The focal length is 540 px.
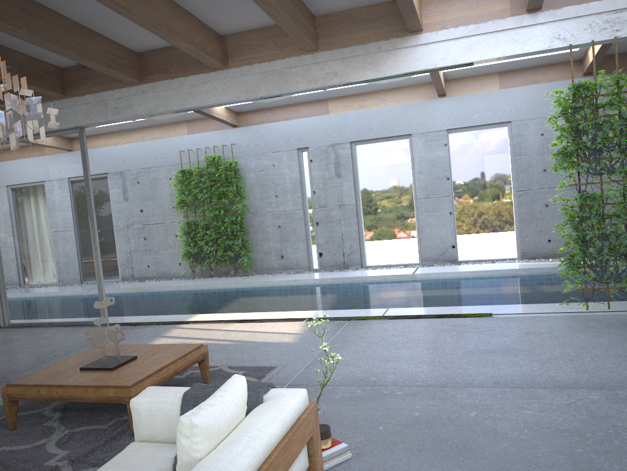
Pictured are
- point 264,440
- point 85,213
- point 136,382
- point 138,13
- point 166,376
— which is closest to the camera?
point 264,440

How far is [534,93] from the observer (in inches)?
372

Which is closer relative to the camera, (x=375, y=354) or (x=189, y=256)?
(x=375, y=354)

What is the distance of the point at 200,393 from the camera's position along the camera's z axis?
9.15 ft

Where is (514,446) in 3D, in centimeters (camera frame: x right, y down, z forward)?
(111, 116, 300)

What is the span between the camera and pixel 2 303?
8.15m

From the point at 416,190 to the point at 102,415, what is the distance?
7.44m

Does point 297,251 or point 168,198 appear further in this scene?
point 168,198

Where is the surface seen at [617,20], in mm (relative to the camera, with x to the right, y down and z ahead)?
(2955, -2086, 5278)

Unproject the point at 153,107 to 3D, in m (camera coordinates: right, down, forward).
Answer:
(-2.02, -1.62, 6.89)

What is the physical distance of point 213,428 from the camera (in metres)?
2.18

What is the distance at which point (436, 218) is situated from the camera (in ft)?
33.3

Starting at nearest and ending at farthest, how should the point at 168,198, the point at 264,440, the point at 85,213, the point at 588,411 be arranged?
the point at 264,440, the point at 588,411, the point at 85,213, the point at 168,198

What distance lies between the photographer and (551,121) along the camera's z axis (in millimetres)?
5549

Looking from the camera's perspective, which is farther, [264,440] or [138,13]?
[138,13]

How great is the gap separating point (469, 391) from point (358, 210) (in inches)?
274

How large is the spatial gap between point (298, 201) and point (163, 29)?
591cm

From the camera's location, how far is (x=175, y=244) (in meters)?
11.9

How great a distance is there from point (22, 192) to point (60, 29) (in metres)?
3.11

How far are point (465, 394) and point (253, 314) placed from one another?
3983 millimetres

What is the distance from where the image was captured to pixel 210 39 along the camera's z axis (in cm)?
623

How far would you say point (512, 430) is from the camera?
3191 mm

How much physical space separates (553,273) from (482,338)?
4.02 metres
